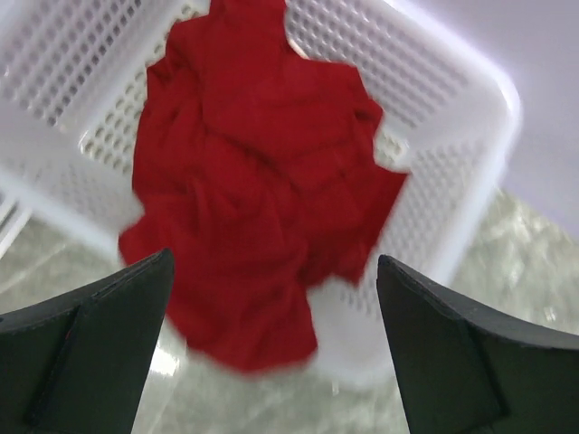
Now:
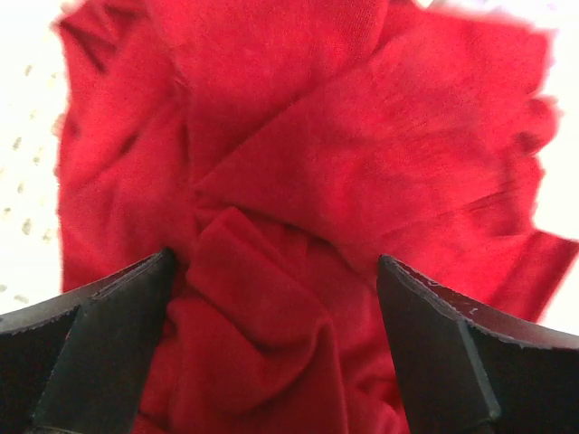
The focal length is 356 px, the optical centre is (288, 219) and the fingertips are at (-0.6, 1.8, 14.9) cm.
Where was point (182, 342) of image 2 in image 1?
[196, 194]
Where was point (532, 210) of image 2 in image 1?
[373, 152]
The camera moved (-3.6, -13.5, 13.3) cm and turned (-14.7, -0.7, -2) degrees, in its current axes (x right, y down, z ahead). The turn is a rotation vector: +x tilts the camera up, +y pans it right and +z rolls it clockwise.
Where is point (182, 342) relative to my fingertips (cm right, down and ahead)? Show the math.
Match in image 1: (196, 194)
Lens distortion: small
Without the rotation = (196, 194) rotated by (14.7, 0.7, 2) degrees = (198, 95)
Parallax in y = 95 - 342 = -247 px
Pixels from centre = 95 - 219 = -124 px
Depth = (focal length * move down - pixels from centre * move ahead) / parallax = (356 * (-13.5) - (-124) * 13.3) / (-247) = (-4806 - (-1649.2)) / (-247) = -3156.8 / (-247) = 12.8 cm
Right of the camera = (x - centre x) * depth / focal length = (182 - 288) * 12.8 / 356 = -3.8 cm
Down from the camera = (y - centre y) * depth / focal length = (342 - 219) * 12.8 / 356 = 4.4 cm
From the fingertips = (right, down, depth) - fingertips = (-3.8, 4.4, 12.8) - (-0.6, 1.8, 14.9) = (-3.2, 2.6, -2.1) cm
Would closing now pinch that exact spot? maybe
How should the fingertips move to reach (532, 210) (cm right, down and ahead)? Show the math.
Match in image 1: (373, 152)
Lens distortion: small
Without the rotation = (373, 152) rotated by (14.7, 0.7, 2) degrees = (389, 53)
Parallax in y = 53 - 210 = -157 px
Pixels from centre = 53 - 219 = -166 px
Depth = (focal length * move down - pixels from centre * move ahead) / parallax = (356 * (-13.5) - (-166) * 13.3) / (-157) = (-4806 - (-2207.8)) / (-157) = -2598.2 / (-157) = 16.5 cm
Right of the camera ~ 11.5 cm
Down from the camera ~ -0.4 cm
From the fingertips = (right, down, depth) - fingertips = (11.5, -0.4, 16.5) - (-0.6, 1.8, 14.9) = (12.1, -2.2, 1.6) cm
Would closing now pinch that exact spot? no
